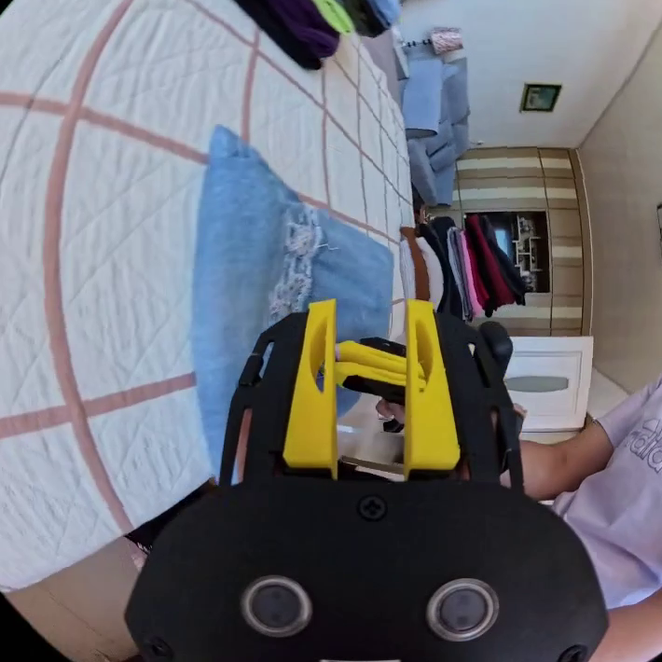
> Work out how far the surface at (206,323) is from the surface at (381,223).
around 69.9 centimetres
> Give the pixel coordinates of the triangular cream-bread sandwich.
I can't tell, because I don't see any triangular cream-bread sandwich.
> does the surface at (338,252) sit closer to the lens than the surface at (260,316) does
no
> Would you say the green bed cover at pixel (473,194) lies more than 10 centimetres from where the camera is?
I don't see any green bed cover in this image.
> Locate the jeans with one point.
(238,289)
